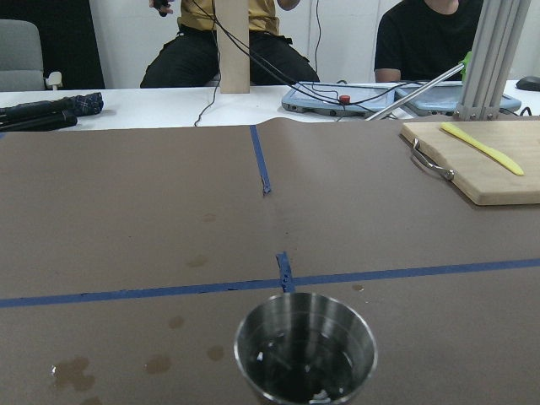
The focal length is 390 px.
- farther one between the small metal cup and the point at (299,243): the point at (299,243)
